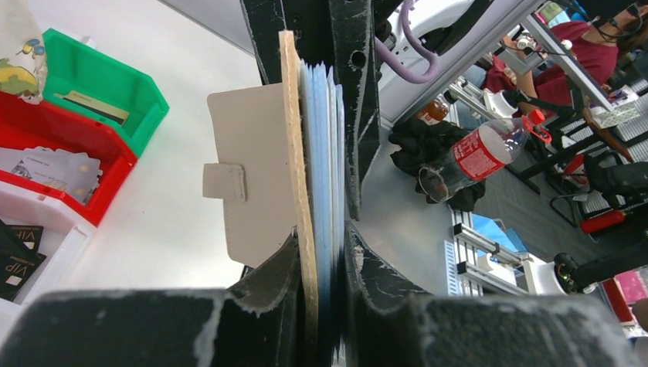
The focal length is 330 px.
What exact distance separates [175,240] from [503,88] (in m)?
1.503

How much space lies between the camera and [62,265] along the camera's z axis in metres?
0.392

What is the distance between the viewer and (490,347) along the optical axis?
31mm

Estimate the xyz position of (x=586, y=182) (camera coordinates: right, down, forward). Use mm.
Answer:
(2875, -8, 3566)

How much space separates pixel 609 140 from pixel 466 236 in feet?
9.269

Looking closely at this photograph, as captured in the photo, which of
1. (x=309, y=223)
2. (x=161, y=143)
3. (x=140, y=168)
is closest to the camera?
(x=309, y=223)

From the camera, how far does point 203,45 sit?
734 millimetres

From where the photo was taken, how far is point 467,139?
2.472 ft

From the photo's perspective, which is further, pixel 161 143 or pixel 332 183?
pixel 161 143

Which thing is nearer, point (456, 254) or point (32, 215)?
point (32, 215)

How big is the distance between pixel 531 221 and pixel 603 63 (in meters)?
2.143

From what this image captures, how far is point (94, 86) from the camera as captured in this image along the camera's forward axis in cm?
53.8

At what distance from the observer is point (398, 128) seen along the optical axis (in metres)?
0.936

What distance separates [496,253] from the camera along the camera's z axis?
905 mm

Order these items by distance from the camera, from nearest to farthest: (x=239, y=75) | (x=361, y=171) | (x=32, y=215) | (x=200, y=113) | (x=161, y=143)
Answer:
(x=361, y=171)
(x=32, y=215)
(x=161, y=143)
(x=200, y=113)
(x=239, y=75)

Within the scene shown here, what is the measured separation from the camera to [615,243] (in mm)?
3418

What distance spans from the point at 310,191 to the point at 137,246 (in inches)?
18.22

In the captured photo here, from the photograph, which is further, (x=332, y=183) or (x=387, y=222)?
(x=387, y=222)

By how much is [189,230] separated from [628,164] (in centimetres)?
404.1

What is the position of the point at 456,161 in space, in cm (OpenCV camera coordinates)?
(30.9, -5.2, 77.5)

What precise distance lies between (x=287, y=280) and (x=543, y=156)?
4351 mm

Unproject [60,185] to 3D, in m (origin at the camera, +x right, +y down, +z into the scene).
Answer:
(-0.352, 0.002, 0.451)

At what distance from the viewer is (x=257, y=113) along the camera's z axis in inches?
6.74
